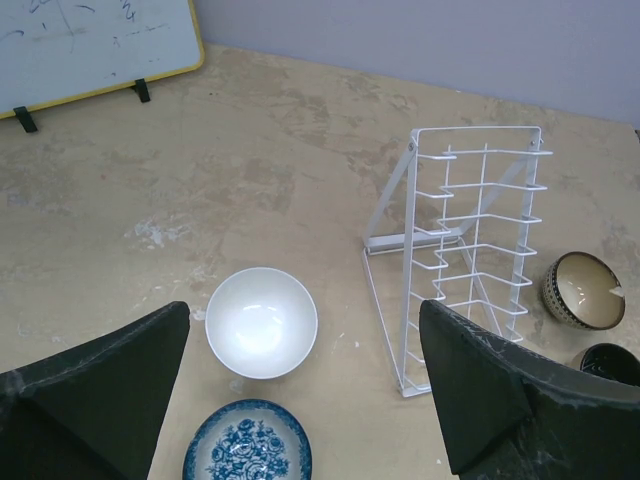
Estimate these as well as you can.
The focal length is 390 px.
Query: Tell me the sideways offset of the blue-and-white bowl at pixel 247,442 relative to the end effector. Use meters.
Result: 0.074 left
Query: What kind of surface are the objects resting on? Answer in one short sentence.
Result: They are on a flat, brownish surface with some pale marks and stains.
Query: you're the gripper. is the white bowl at pixel 261,322 less than 0.16 m from your fingertips? Yes or no?
Result: No
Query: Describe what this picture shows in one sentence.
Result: Two dark gripper fingers reach over a brownish surface holding a white wire rack, a plain white round dish, a blue floral dish and a couple of other vessels, with part of a whiteboard at the upper left.
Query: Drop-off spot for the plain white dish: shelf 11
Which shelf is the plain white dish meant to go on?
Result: Shelf 11
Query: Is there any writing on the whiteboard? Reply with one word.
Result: Yes
